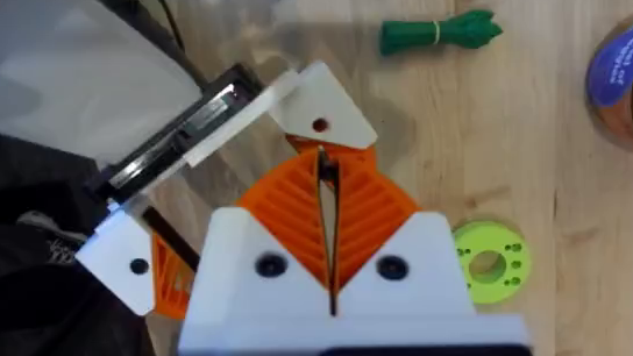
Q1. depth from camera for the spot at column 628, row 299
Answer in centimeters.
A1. 47.1 centimeters

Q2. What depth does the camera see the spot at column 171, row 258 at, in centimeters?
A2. 25.4 centimeters

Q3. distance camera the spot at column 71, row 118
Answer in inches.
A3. 6.5 inches

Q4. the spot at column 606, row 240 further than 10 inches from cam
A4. Yes

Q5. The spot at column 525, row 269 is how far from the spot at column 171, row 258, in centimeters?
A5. 35.2 centimeters

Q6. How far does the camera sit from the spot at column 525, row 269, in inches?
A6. 17.2 inches

